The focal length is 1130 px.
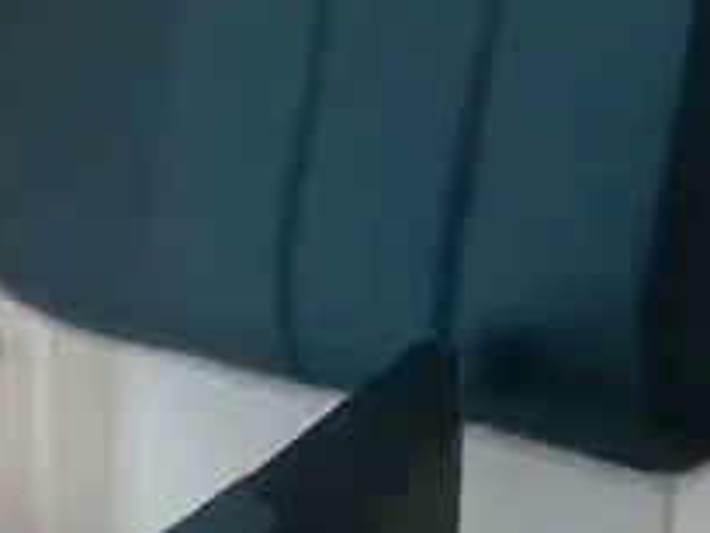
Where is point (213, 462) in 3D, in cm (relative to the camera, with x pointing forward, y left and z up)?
(19.5, 2.3, -3.2)

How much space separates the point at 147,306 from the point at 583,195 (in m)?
0.07

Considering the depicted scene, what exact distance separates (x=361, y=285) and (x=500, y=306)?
18mm

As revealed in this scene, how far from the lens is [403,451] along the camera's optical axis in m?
0.08

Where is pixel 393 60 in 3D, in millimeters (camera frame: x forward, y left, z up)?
(127, -5, 23)

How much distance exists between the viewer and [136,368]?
199 millimetres

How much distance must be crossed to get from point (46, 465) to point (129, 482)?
0.02 meters

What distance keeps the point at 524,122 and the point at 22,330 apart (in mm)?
119

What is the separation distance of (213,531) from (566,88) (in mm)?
65

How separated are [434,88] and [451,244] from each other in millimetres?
17

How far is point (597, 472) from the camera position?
0.17 metres

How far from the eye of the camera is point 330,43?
13.1cm

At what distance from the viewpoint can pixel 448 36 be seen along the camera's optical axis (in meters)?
0.12

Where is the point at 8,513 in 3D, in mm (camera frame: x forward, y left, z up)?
(210, 59, -43)

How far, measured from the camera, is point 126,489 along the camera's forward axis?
20.1cm

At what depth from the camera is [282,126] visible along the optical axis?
5.34 inches

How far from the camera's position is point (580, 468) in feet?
0.56

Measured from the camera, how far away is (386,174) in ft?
0.42
